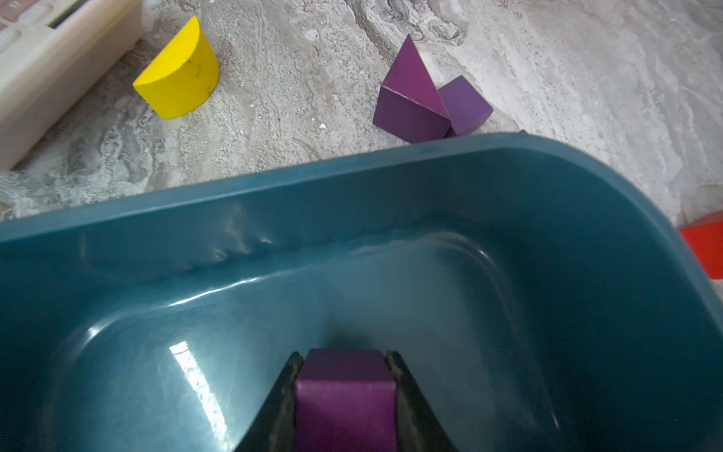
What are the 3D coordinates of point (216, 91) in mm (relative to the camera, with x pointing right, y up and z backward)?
(-82, 78, -160)

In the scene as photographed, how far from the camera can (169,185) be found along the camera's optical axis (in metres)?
0.141

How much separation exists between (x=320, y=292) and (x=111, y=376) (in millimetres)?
97

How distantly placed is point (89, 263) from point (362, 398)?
104 mm

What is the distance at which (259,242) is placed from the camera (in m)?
0.109

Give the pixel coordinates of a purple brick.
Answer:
[345, 396]

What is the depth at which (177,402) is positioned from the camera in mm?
111

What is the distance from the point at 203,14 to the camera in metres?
0.179

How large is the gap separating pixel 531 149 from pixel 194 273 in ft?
0.476

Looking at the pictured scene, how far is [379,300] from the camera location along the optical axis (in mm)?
126

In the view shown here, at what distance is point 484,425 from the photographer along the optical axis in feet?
0.370

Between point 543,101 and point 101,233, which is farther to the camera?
point 543,101

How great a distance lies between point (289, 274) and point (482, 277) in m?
0.100

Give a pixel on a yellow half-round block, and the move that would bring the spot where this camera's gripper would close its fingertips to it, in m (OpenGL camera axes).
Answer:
(179,71), offset (-0.092, 0.127, -0.042)

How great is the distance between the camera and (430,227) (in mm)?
133

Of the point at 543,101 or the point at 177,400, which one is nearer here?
the point at 177,400

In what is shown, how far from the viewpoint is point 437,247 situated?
0.441ft

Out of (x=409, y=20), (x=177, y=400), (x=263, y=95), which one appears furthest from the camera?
(x=409, y=20)

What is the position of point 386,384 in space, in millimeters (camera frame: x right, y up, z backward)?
(11, -42, -70)
